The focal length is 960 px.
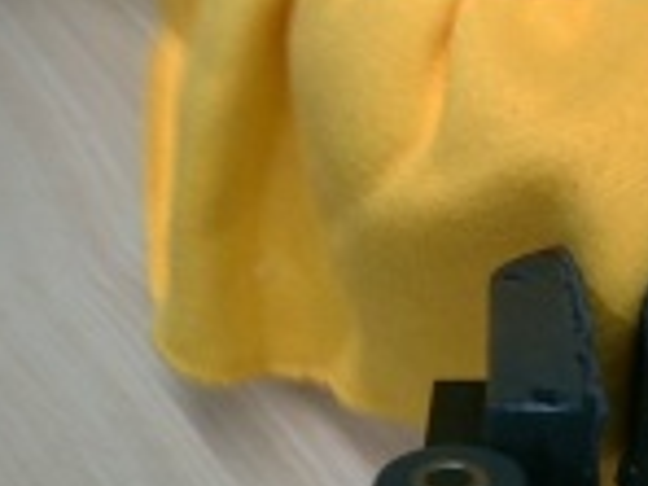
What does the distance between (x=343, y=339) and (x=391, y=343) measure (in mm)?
27

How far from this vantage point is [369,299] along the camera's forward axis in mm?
131

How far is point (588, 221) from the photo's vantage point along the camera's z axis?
0.323 feet

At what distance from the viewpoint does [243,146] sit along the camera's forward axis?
0.156m

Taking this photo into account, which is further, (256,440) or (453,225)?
(256,440)

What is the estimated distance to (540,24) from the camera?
117mm

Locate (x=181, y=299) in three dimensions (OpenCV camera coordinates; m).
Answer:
(-0.023, 0.010, 0.168)

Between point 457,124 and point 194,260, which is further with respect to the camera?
point 194,260

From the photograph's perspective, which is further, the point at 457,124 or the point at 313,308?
the point at 313,308

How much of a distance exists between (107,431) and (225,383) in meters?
0.025

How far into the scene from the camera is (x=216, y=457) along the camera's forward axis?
17.1 centimetres

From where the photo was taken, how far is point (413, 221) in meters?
0.114

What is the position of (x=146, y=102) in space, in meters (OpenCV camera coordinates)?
(-0.037, -0.031, 0.222)

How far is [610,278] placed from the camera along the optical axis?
9.7 centimetres

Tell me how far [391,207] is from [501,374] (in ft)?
0.138

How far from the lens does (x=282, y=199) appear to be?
0.162 metres

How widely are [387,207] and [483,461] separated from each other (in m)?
0.052

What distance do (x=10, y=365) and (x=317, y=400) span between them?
0.207ft

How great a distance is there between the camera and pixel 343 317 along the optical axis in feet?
0.518

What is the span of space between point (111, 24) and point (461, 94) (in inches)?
6.10

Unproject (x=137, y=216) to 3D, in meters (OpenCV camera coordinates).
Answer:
(-0.037, -0.005, 0.209)
